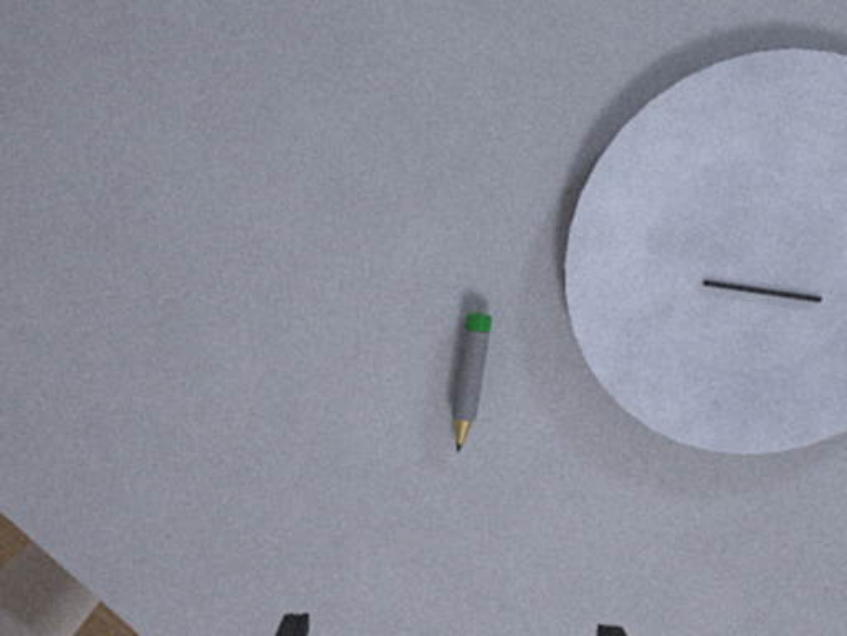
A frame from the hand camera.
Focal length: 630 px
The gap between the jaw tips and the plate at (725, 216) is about 35.8 cm.
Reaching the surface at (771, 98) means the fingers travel 20.6 cm right, 14.5 cm up and 28.6 cm forward.
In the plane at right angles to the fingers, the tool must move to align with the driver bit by 21.6 cm right and 2.5 cm up.
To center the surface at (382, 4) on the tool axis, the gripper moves 3.2 cm left and 20.2 cm up.
